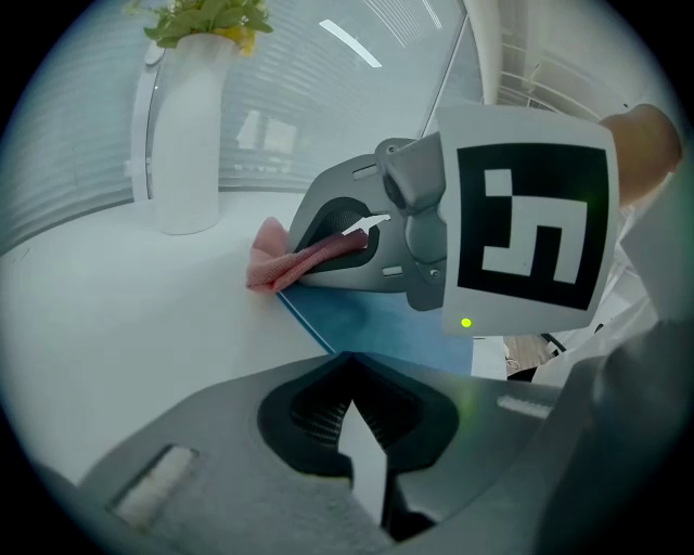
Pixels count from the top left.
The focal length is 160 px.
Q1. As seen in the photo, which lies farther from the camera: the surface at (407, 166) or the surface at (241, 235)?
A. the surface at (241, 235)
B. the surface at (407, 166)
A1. A.

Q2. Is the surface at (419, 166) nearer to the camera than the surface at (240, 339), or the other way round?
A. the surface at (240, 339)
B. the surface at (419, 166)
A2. B.

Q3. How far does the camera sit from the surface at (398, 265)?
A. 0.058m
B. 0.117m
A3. B.

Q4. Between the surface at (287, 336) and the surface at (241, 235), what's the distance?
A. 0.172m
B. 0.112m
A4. A.

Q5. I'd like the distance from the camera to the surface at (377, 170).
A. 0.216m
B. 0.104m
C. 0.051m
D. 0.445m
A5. B.

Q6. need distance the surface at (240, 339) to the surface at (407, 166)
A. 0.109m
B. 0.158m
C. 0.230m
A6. B.

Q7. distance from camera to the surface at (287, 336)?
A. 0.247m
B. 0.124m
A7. B.

